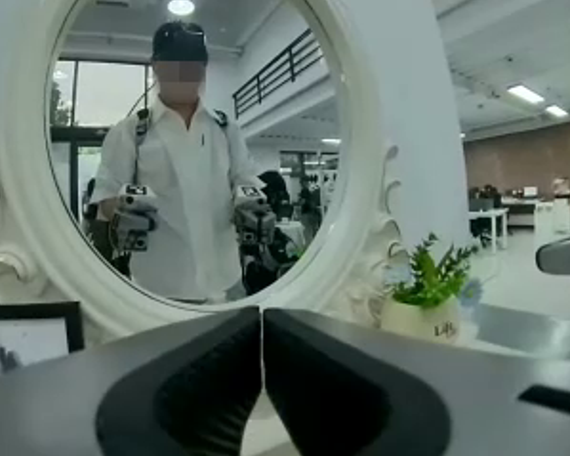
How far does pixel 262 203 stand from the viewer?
1.442 ft

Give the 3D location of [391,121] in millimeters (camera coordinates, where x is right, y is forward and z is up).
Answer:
(222, 545, 210)

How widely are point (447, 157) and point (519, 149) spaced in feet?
17.36

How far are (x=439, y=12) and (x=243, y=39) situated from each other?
3027 mm

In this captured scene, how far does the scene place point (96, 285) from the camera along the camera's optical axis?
283 millimetres

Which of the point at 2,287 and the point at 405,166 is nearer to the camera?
the point at 2,287

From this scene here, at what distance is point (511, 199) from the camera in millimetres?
4499

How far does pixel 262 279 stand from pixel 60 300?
272 millimetres

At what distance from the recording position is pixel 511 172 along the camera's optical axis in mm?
4439

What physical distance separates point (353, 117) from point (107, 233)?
43.9cm

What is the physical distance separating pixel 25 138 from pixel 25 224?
9.5cm

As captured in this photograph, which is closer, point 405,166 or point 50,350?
point 50,350

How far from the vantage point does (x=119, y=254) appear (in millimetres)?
335

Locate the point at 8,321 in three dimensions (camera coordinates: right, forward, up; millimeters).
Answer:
(-278, 225, -113)

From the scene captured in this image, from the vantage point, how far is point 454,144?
72.0 centimetres

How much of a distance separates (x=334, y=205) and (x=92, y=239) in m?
0.37

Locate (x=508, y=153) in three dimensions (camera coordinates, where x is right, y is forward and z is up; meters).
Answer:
(4.058, 4.453, 1.149)

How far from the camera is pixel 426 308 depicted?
16.38 inches

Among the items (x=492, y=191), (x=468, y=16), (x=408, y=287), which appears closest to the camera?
(x=408, y=287)

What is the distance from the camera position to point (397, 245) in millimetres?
530

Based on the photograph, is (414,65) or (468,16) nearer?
(414,65)

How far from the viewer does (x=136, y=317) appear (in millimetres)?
308

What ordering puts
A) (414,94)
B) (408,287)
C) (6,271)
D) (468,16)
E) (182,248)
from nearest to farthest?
(6,271)
(182,248)
(408,287)
(414,94)
(468,16)
